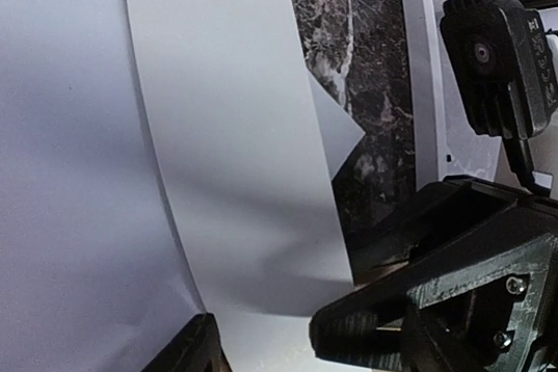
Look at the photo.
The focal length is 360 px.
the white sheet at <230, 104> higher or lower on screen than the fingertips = Higher
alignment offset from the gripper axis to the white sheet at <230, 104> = Left 26 millimeters; up 52 millimeters
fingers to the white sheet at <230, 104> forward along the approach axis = 44 millimeters
